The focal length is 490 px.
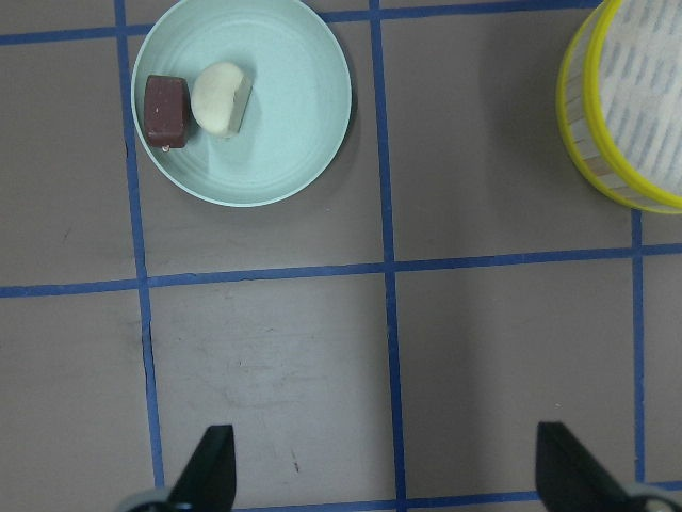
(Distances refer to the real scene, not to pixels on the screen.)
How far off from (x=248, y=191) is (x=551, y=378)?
1.135 ft

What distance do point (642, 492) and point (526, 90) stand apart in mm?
414

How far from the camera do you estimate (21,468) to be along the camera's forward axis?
49.1 cm

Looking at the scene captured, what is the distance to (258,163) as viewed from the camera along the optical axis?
0.470 metres

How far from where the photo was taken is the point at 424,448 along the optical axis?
0.489 meters

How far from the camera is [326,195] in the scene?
0.475 meters

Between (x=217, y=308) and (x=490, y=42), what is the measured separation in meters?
0.365

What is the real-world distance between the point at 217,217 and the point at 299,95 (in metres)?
0.140

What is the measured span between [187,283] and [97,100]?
194 mm

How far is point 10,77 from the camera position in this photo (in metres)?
0.468

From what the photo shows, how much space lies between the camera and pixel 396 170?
47.3 centimetres

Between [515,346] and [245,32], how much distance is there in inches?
15.59

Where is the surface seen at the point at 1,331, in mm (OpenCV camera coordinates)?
(-339, 75, 483)

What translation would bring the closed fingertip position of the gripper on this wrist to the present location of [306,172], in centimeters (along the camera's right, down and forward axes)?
(-4.9, -13.6, 30.0)

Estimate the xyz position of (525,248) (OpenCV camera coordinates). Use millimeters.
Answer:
(174, -7, 477)

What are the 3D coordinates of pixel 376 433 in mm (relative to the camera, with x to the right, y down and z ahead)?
(31, 177, 488)

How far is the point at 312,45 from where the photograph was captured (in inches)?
18.03

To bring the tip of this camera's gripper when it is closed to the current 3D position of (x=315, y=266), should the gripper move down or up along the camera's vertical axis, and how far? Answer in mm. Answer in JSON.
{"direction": "up", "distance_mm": 48}

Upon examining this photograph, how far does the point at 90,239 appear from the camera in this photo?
1.567 ft

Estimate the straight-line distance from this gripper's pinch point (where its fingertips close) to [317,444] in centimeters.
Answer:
35.5

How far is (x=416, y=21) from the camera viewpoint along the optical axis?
46.4cm

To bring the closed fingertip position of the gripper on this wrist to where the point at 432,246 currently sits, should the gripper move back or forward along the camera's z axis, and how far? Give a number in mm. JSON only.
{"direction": "forward", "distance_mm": 317}
